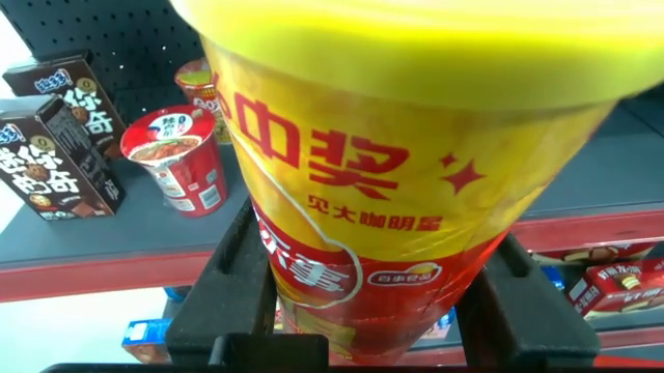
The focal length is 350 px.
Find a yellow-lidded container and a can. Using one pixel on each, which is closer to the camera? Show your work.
Yellow-lidded container: pixel (413, 108), depth ≈ 4.0 cm
Can: pixel (167, 143), depth ≈ 34.6 cm
Comparison: 4.0 < 34.6
Closer to the camera: yellow-lidded container
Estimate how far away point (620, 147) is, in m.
0.46
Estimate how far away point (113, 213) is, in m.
0.42
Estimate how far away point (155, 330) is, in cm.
64.3
